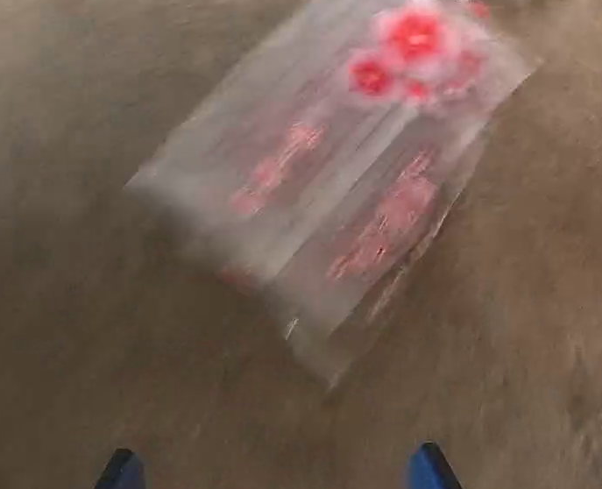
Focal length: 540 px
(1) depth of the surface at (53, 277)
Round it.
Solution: 0.14 metres
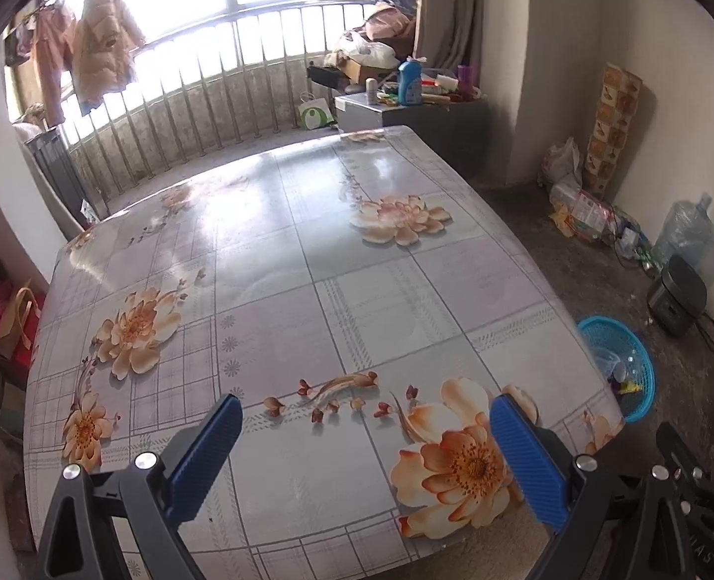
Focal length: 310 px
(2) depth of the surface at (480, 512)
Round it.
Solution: 0.14 metres
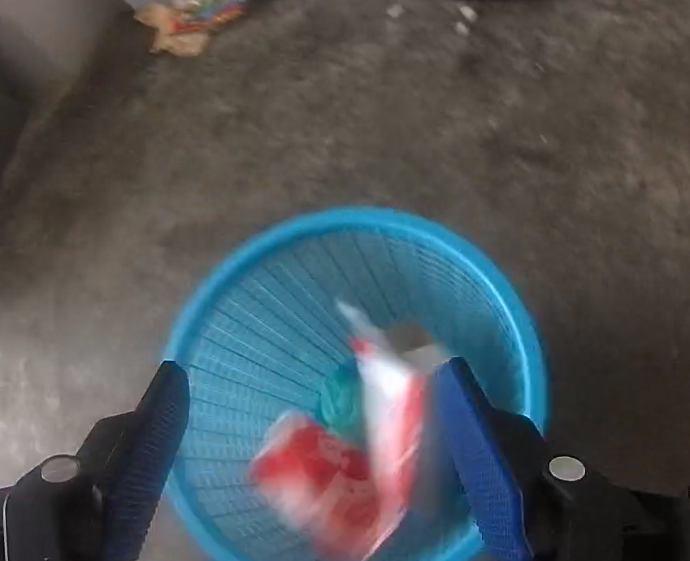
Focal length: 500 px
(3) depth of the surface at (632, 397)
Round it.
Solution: 0.42 metres
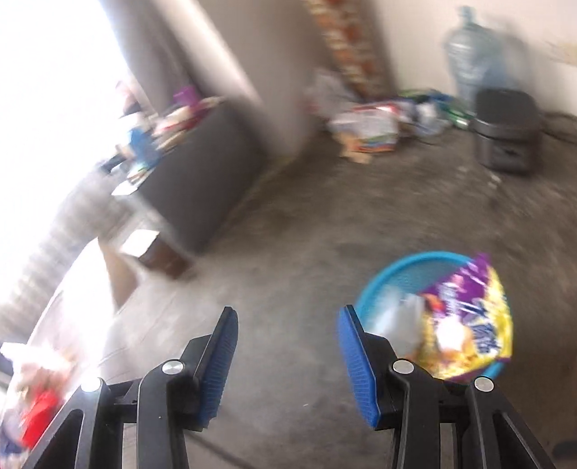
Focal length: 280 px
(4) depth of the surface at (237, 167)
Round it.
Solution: 1.25 metres
